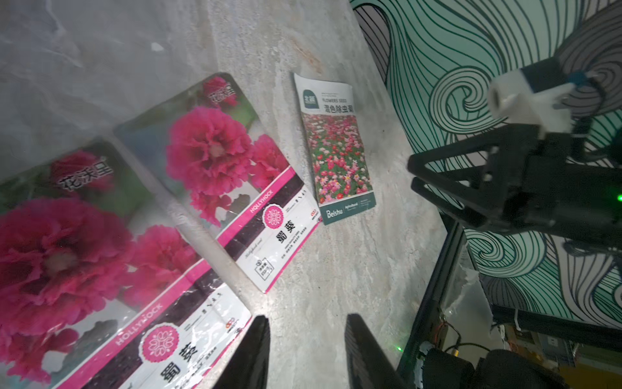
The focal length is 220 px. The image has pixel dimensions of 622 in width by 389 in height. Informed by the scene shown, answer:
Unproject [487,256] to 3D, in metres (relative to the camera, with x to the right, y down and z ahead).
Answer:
(0.428, 0.132, 0.515)

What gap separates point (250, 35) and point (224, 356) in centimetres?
29.6

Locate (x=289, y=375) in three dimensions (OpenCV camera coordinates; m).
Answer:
(-0.017, 0.167, 0.217)

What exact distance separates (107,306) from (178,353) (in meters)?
0.059

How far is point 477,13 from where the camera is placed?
32.3 cm

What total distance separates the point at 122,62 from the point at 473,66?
0.468 meters

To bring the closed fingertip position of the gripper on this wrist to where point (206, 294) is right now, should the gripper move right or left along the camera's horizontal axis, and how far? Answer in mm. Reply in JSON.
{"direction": "left", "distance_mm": 83}

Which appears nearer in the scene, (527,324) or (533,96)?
(533,96)

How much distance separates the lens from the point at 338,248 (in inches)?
10.82

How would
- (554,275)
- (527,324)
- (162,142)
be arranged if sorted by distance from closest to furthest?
(162,142) < (554,275) < (527,324)

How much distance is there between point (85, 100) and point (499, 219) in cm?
33.1

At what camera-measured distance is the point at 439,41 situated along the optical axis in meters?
0.365

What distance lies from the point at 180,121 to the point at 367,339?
0.201 meters

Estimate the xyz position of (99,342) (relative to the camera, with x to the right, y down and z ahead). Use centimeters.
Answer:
(-13.5, 8.8, 14.1)

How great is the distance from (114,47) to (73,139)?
7.4cm

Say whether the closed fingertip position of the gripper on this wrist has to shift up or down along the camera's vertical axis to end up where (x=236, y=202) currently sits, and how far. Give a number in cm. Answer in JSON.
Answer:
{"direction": "up", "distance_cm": 4.5}

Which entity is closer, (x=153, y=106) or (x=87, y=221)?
(x=87, y=221)

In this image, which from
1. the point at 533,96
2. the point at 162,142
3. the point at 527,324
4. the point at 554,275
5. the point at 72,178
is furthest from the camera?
the point at 527,324

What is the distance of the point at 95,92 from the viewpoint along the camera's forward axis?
0.156 meters

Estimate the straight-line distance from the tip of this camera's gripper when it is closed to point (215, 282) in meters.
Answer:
0.119

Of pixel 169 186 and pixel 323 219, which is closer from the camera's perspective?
pixel 169 186

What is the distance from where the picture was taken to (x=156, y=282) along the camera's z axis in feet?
0.529

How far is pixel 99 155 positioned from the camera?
15.2 cm

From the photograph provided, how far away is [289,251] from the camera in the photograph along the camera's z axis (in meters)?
0.232

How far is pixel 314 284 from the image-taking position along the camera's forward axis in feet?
0.812

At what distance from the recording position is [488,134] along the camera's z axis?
178mm

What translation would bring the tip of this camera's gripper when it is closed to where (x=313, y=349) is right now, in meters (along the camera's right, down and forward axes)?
(0.007, 0.105, 0.141)
